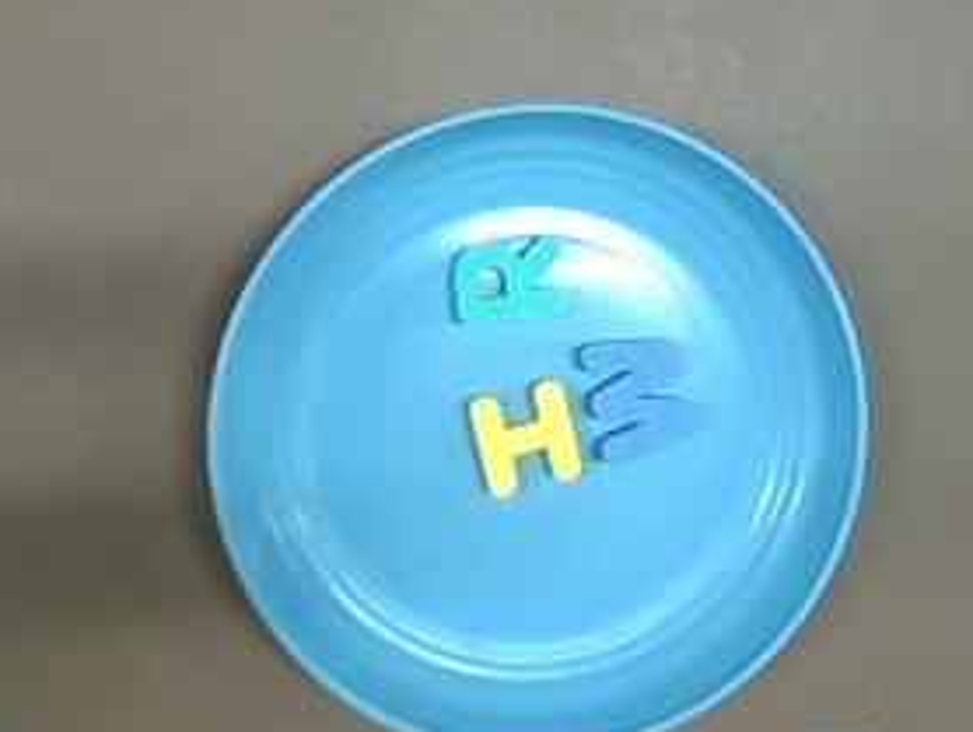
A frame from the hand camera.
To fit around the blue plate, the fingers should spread 20 cm.
